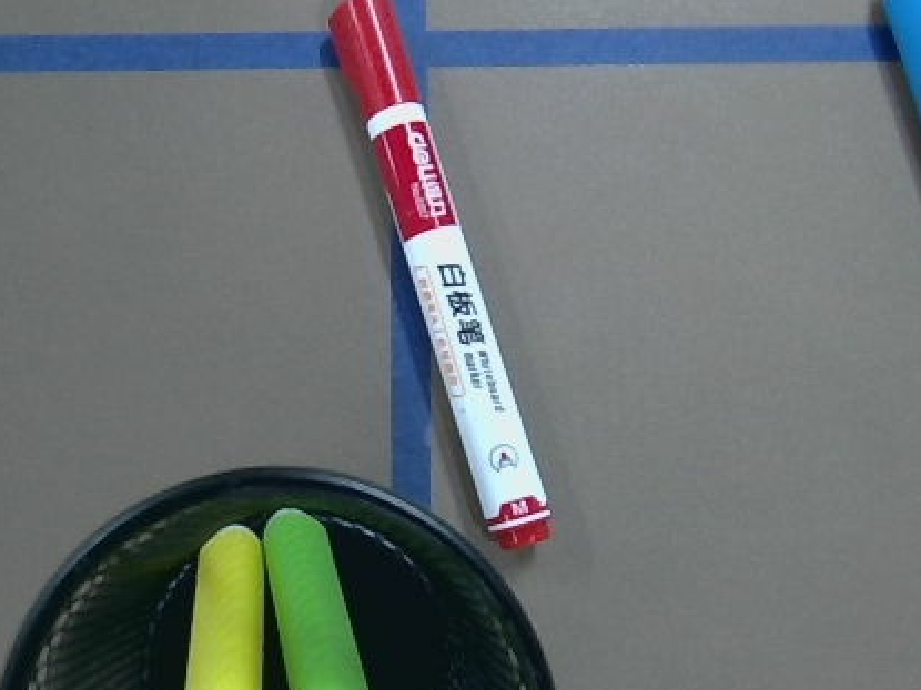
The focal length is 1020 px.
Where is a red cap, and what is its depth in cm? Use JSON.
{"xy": [365, 29], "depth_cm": 25.8}
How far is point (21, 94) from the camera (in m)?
0.27
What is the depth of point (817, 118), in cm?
26.8
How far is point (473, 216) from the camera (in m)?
0.27
